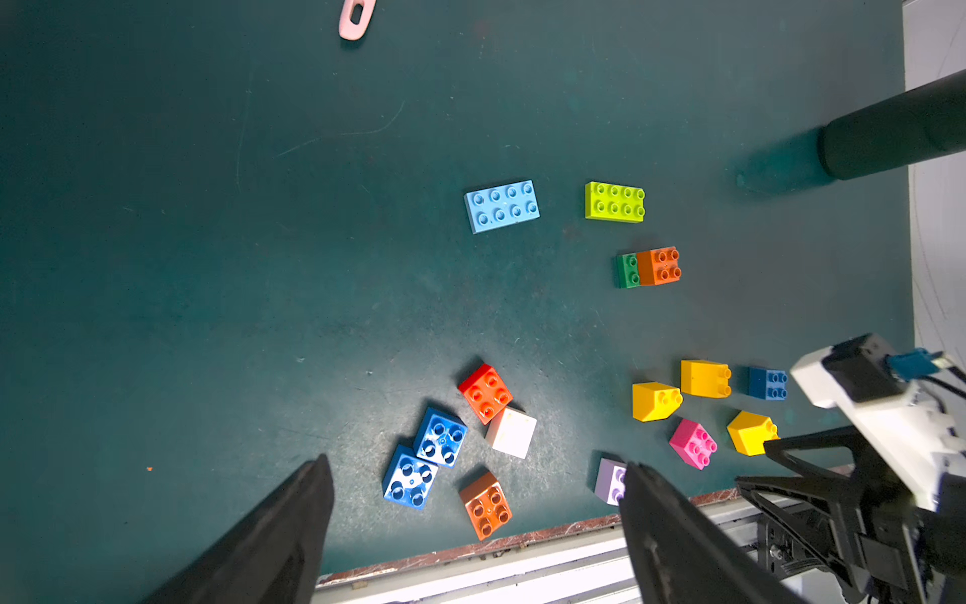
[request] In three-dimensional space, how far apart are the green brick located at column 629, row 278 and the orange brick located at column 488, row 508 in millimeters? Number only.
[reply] 231
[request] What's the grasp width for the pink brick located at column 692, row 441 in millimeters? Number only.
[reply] 41
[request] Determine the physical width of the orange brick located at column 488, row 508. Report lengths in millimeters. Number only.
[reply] 32
